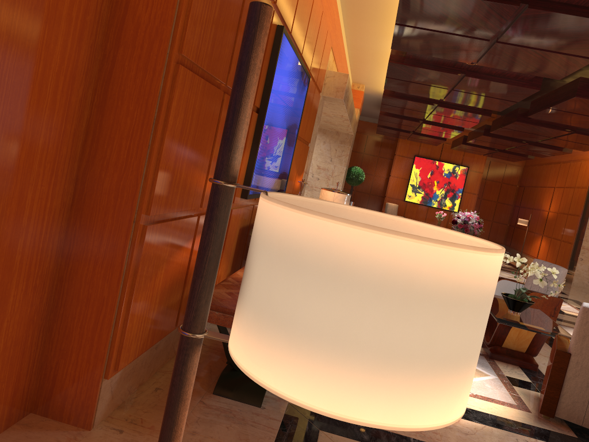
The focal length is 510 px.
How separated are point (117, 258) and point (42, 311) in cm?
43

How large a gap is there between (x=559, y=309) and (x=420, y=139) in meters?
11.0

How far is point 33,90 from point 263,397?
7.11 ft

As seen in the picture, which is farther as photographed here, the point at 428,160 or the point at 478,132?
the point at 428,160

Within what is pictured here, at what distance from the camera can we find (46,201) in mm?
2277

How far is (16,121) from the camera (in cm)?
198

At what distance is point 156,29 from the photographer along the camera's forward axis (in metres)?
2.39

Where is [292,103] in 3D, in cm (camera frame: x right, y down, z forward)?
(-2, -102, 535)

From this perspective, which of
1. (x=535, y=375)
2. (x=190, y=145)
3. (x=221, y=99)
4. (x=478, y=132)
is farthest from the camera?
(x=478, y=132)

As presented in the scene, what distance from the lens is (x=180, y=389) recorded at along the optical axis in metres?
0.64

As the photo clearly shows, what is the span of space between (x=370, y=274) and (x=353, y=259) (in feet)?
0.07

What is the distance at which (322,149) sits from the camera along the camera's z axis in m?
14.6

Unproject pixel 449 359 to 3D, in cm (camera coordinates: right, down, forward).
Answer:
(16, 16, 52)

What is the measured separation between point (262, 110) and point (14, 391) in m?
2.66

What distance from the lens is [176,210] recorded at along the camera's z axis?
285 cm

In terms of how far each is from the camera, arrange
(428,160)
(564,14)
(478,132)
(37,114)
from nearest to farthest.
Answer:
(37,114) < (564,14) < (478,132) < (428,160)

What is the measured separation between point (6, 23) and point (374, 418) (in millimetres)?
1918

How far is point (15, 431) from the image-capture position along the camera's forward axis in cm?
237

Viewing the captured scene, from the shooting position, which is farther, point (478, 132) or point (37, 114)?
point (478, 132)

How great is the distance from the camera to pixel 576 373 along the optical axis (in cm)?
378

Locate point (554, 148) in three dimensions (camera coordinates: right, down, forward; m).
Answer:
(6.45, -1.30, 12.62)

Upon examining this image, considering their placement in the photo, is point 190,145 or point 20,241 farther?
point 190,145

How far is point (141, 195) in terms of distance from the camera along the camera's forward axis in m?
2.45
